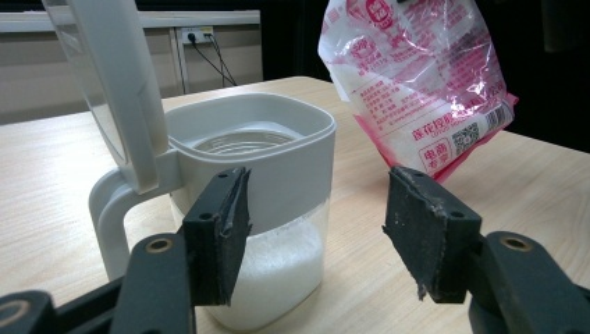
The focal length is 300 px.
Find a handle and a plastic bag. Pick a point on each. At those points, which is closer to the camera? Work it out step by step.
Handle: pixel (113, 196), depth ≈ 11.3 cm
Plastic bag: pixel (407, 52), depth ≈ 25.6 cm
Depths: 11.3 < 25.6
Closer: handle
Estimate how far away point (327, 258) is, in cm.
20.5
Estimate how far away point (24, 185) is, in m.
0.282
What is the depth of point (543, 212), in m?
0.250
